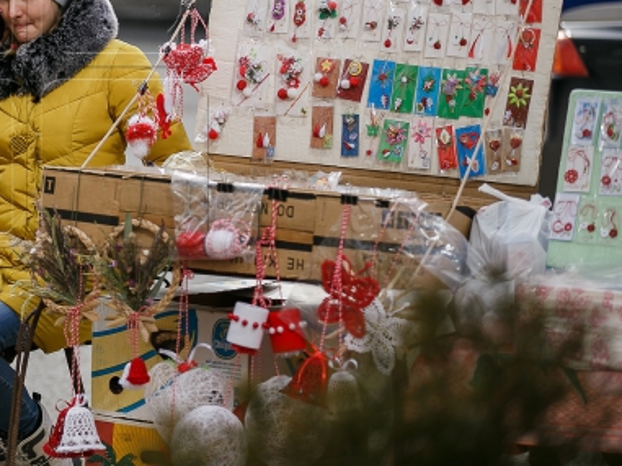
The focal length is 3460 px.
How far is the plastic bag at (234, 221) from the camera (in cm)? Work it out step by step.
Endpoints: (239, 182), (229, 259)
Real size ≈ 16.5 cm
Size in pixels = sqrt((239 - 229)^2 + (259 - 182)^2) = 78 px
Depth = focal length * real size / size in pixels = 3460 * 16.5 / 78 = 731.9 cm
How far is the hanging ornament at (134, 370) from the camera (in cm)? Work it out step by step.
Endpoints: (134, 356), (134, 388)
Real size ≈ 7.2 cm
Size in pixels = 388 - 356 = 32 px
Depth = focal length * real size / size in pixels = 3460 * 7.2 / 32 = 778.5 cm
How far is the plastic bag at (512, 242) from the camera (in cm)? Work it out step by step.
Endpoints: (507, 197), (507, 279)
Real size ≈ 17.9 cm
Size in pixels = 279 - 197 = 82 px
Depth = focal length * real size / size in pixels = 3460 * 17.9 / 82 = 755.3 cm
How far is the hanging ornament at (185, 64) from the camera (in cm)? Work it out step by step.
Endpoints: (193, 8), (169, 121)
Real size ≈ 27.7 cm
Size in pixels = sqrt((193 - 169)^2 + (121 - 8)^2) = 116 px
Depth = focal length * real size / size in pixels = 3460 * 27.7 / 116 = 826.2 cm
